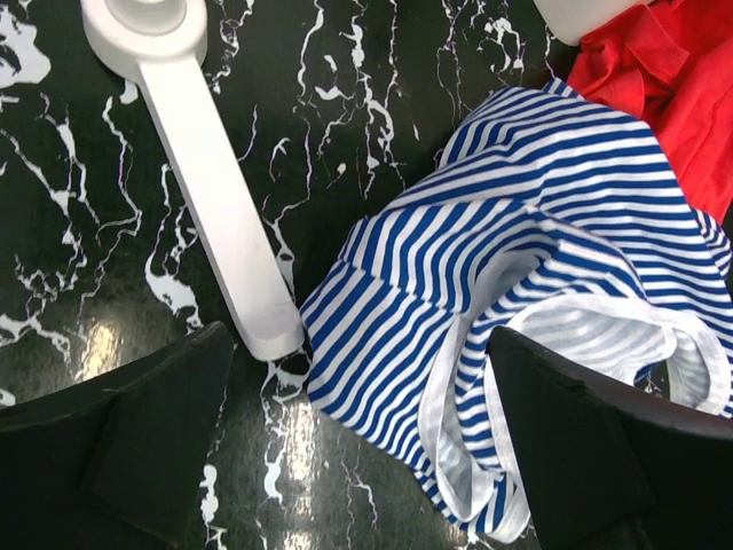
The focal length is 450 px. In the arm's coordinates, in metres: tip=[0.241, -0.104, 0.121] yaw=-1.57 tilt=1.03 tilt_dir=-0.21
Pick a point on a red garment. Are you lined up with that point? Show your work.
Red garment: at (657, 63)
Going straight down, the gripper lands at: (315, 336)
Error right in the image ≈ 0.239 m
Error up in the image ≈ 0.195 m
Image right, in the arm's axes = (cos(yaw), sin(yaw)) = (cos(-1.57), sin(-1.57)) = (0.001, -1.000)
Image up, in the arm's axes = (-sin(yaw), cos(yaw)) = (1.000, 0.001)
Move = error right × image right + error up × image up = 0.239 × (0.001, -1.000) + 0.195 × (1.000, 0.001) = (0.195, -0.239) m
New position = tip + move = (0.241, -0.104) + (0.195, -0.239) = (0.436, -0.343) m
Length of the move = √(0.195² + (-0.239)²) = 0.308 m
Lined up (within 0.02 m)? 0.308 ≥ 0.02, so no
